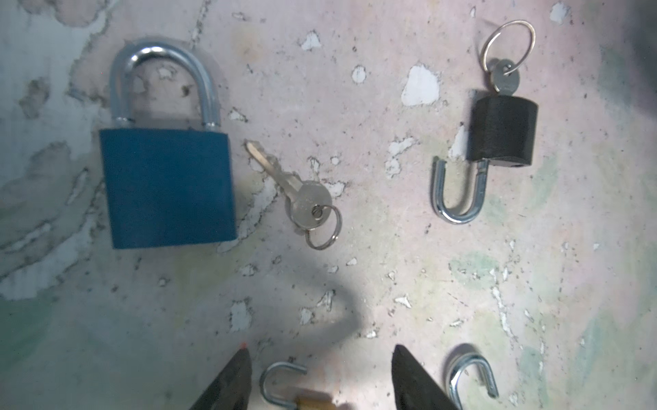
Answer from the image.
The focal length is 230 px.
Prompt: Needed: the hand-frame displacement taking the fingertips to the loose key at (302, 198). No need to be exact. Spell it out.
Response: left by zero inches; up by two inches; forward by one inch

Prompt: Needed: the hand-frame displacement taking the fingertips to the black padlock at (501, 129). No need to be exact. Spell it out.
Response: right by three inches; up by three inches; forward by two inches

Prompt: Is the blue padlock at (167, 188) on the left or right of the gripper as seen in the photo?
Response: left

